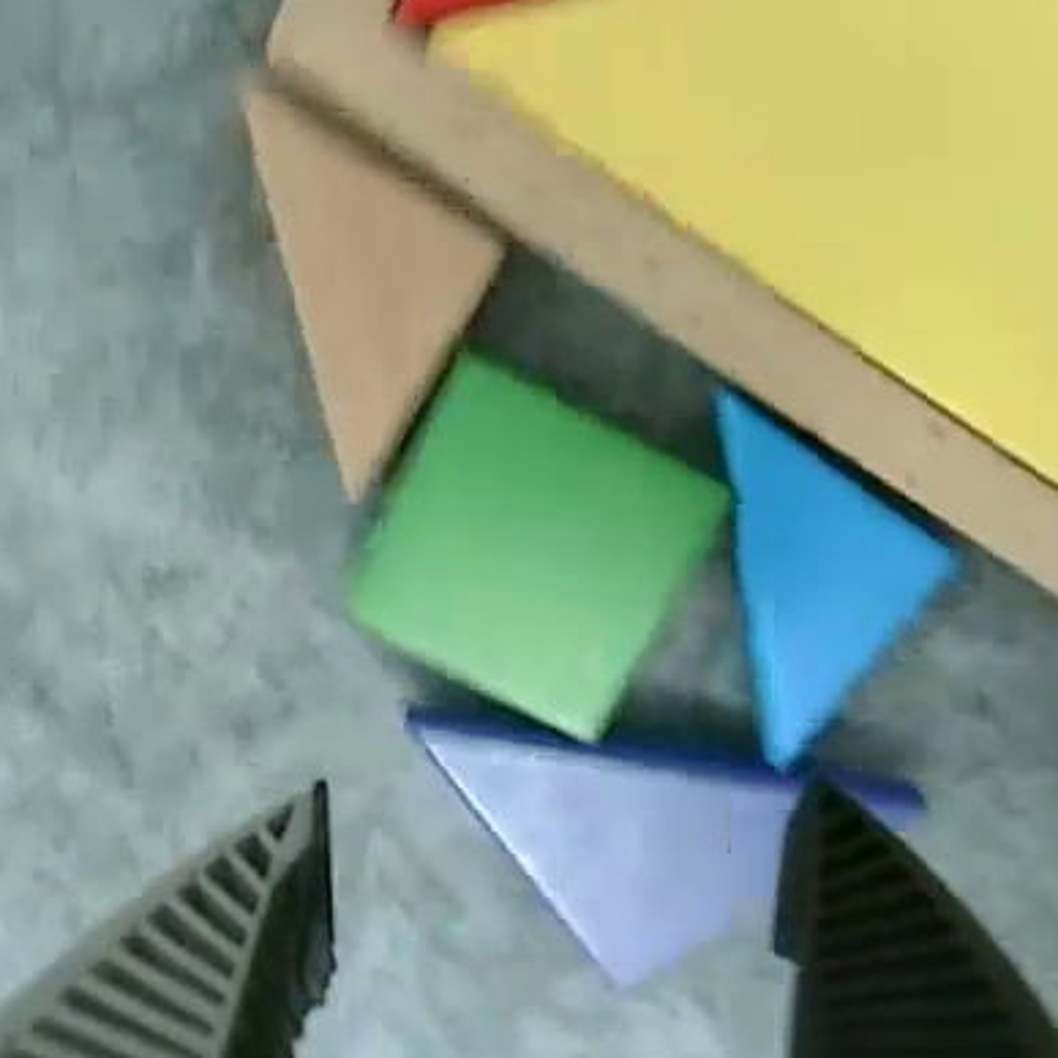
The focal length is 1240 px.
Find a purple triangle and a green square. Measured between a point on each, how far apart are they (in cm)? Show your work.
Purple triangle: at (650, 838), depth ≈ 15.9 cm
Green square: at (541, 546), depth ≈ 14.4 cm
Offset in the image plane ≈ 4.0 cm
Depth offset = 15.9 - 14.4 = 1.5 cm
Straight-line distance = √(offset in the image plane² + depth offset²) = √(4.0² + 1.5²) = 4.3 cm
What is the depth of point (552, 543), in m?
0.144
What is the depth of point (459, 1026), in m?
0.186
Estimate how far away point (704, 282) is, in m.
0.135
